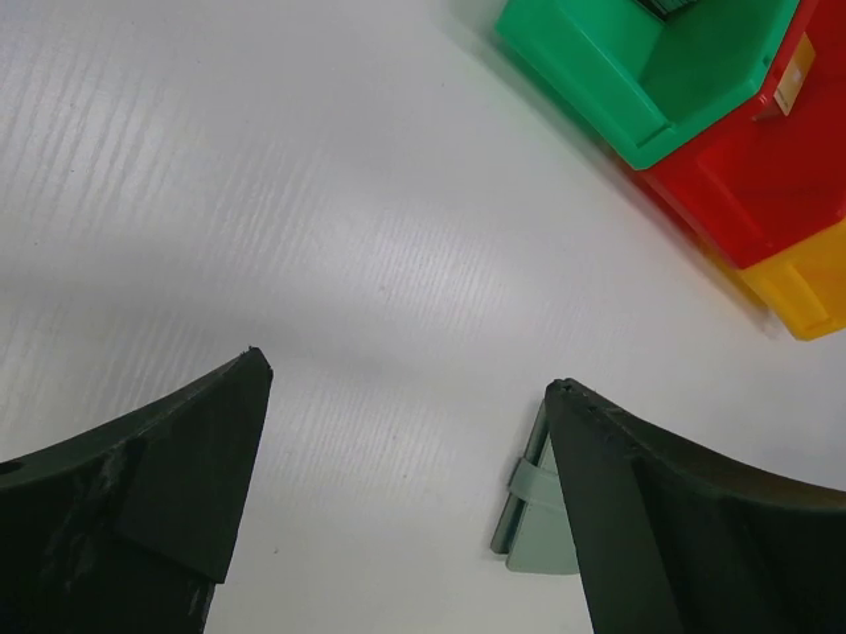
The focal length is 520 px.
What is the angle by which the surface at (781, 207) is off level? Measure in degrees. 87
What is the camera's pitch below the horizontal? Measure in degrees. 60
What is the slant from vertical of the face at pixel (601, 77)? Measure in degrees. 31
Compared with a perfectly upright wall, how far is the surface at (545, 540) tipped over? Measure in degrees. 86
